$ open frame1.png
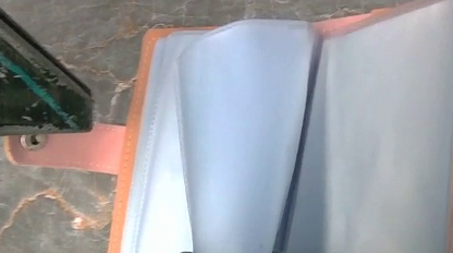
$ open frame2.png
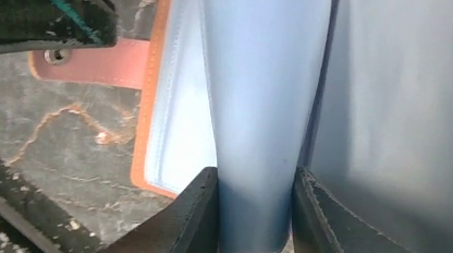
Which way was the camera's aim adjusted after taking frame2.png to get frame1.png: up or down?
up
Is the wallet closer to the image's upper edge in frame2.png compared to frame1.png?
yes
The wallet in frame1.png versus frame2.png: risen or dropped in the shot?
dropped
